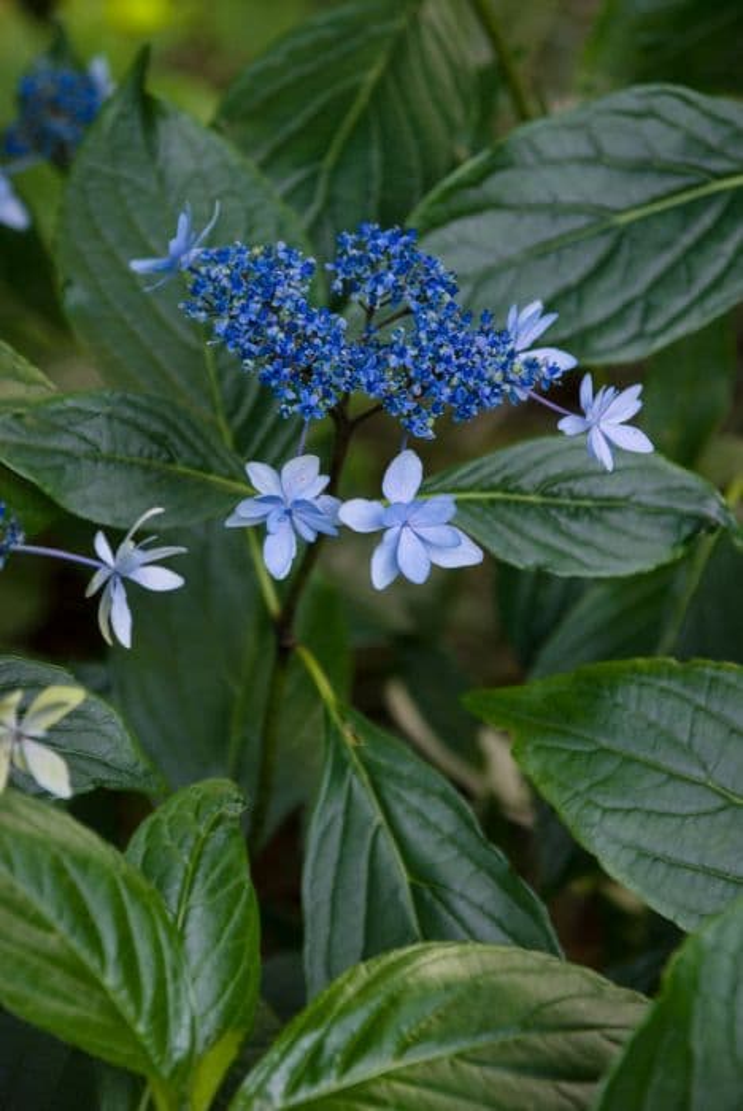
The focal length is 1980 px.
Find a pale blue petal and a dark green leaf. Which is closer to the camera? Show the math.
Pale blue petal: at (121, 613), depth ≈ 36.5 cm
Dark green leaf: at (142, 226), depth ≈ 45.6 cm
Compare the depths: 36.5 < 45.6
Closer to the camera: pale blue petal
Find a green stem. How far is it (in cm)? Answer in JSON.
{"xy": [289, 643], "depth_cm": 44.5}
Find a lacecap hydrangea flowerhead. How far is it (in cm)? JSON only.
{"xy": [373, 364], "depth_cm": 36.4}
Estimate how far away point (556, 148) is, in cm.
46.6
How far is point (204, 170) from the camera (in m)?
0.46
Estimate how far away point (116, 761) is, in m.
0.38
